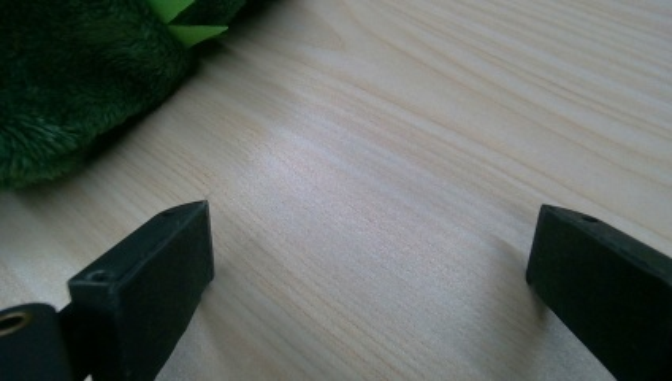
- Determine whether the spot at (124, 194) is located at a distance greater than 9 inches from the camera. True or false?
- false
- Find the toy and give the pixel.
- (72, 78)
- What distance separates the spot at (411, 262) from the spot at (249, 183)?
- ~2.2 inches
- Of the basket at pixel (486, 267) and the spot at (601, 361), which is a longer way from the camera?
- not visible
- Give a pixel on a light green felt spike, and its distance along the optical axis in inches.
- (194, 30), 4.7 inches
